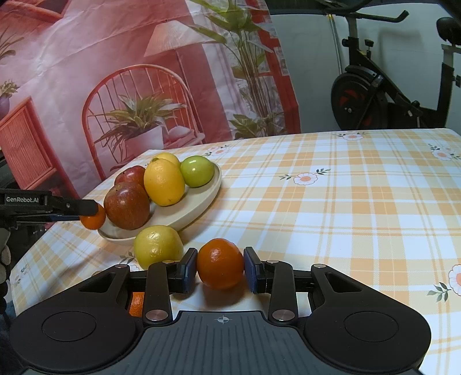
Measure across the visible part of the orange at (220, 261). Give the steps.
Real size ≈ 3.4 cm
Edge pixels: (220, 238), (220, 289)
Size in the image = 289 - 238 = 51 px
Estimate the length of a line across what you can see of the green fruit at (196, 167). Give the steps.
Real size ≈ 4.5 cm
Edge pixels: (192, 156), (204, 184)
Size in the image = sqrt((204 - 192)^2 + (184 - 156)^2) = 30 px
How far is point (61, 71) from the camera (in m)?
0.473
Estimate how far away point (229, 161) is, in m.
0.380
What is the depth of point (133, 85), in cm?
62.1
